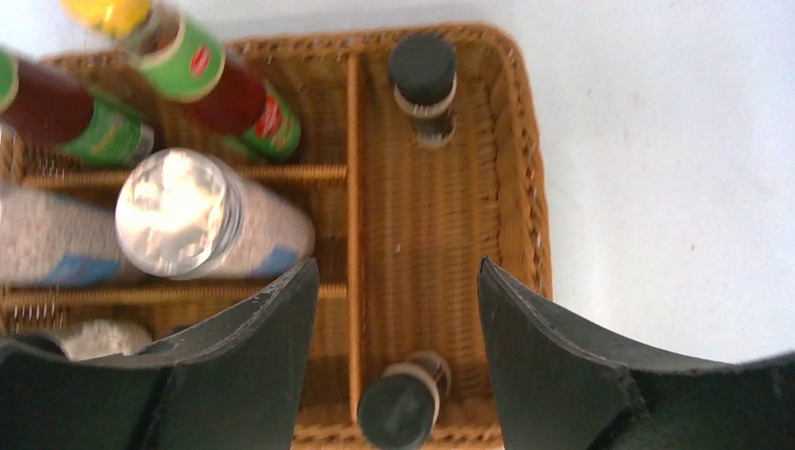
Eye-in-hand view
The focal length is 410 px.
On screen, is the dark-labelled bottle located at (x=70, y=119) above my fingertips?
Yes.

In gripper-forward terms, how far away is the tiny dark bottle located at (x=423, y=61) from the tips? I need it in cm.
14.3 centimetres.

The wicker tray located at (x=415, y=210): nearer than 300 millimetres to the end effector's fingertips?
yes

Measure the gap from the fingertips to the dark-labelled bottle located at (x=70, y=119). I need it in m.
About 0.256 metres straight-line.

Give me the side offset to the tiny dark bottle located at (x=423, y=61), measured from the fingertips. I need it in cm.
From here, 1.5 centimetres right.

